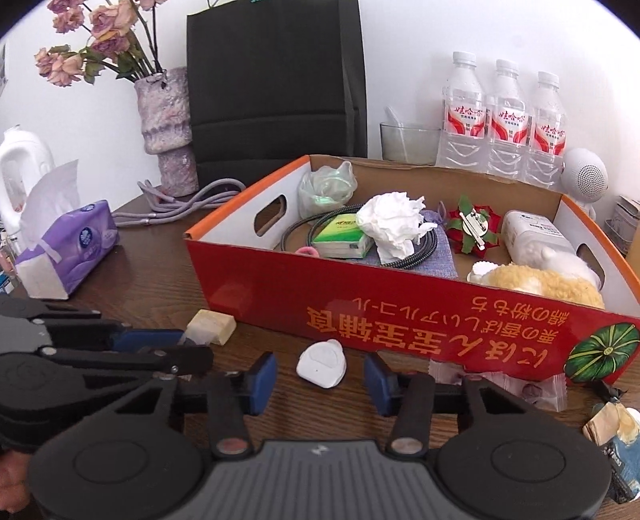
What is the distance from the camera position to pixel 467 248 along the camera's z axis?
0.262 metres

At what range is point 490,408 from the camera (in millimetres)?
74

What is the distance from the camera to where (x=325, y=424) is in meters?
0.151

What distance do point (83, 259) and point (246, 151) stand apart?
264 millimetres

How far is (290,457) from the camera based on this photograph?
0.053 m

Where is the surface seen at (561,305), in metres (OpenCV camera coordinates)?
(0.122, 0.009, 0.115)

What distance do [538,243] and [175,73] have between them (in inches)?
21.43

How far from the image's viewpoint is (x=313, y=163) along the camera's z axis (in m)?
0.345

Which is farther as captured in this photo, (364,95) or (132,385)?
(364,95)

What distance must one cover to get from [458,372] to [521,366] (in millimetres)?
43

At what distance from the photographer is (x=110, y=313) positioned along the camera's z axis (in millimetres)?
235

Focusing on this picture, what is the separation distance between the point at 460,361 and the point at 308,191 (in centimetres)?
23.6

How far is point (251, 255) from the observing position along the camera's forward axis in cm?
16.7

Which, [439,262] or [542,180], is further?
[542,180]

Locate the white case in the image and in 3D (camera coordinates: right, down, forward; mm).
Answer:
(321, 362), at (1, 43, 172)

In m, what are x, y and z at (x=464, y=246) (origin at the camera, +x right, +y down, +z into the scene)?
(0.140, -0.041, 0.265)

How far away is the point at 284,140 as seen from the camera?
35.4 centimetres

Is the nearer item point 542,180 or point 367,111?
point 542,180

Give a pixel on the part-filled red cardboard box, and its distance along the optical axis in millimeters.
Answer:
(400, 320), 160 millimeters
